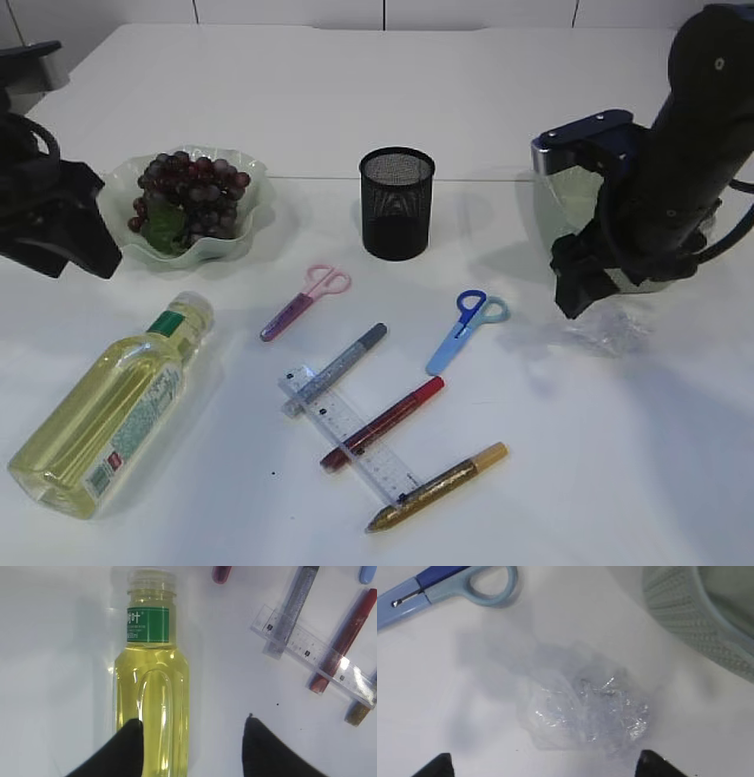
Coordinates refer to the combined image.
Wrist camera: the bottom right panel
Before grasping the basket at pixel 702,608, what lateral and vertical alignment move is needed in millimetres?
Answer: 58 mm right; 53 mm up.
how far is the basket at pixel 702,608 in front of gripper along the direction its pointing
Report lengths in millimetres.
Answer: Approx. 19 mm.
